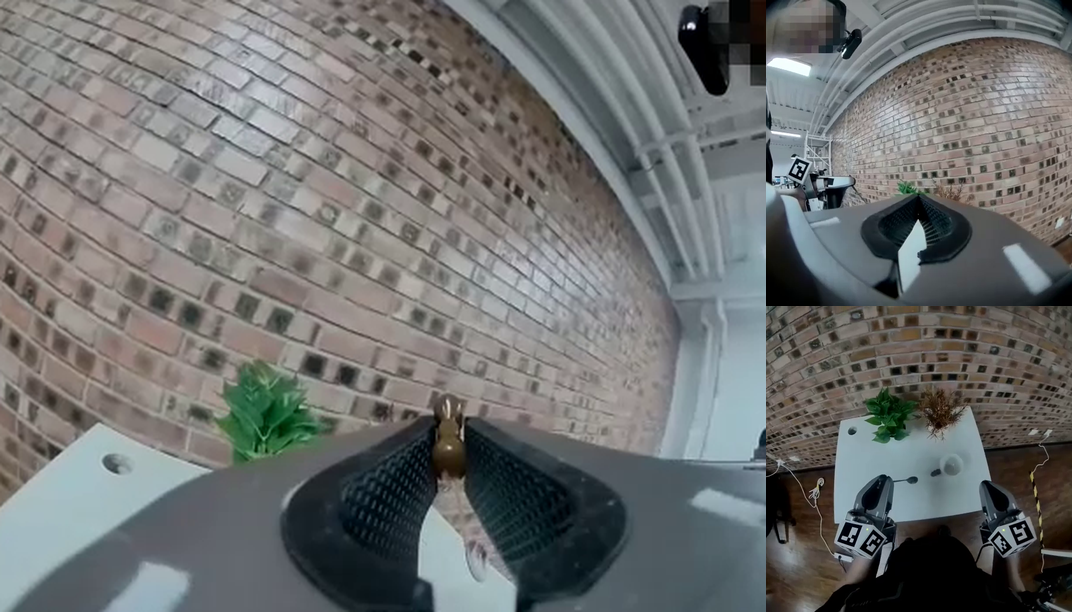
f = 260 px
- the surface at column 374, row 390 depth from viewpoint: 60.7cm.
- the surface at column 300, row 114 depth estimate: 53.4cm.
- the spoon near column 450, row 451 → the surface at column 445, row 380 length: 61.1cm.
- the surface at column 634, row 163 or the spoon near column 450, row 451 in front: The spoon near column 450, row 451.
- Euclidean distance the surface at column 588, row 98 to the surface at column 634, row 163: 65.5cm.
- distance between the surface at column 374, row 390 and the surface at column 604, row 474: 58.8cm.
